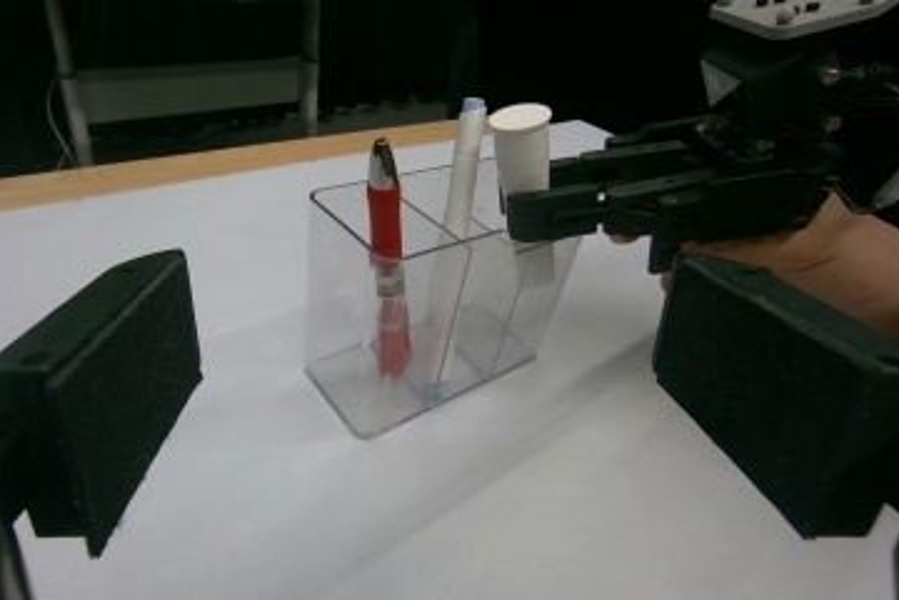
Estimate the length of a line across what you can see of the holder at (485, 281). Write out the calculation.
Actual size ≈ 13.5 cm
Edge pixels: (306, 320), (567, 273)
Size in the image = √((567 − 306)² + (320 − 273)²) = 265 px
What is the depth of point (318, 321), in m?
0.261
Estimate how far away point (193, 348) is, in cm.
9.6
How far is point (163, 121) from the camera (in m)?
2.158
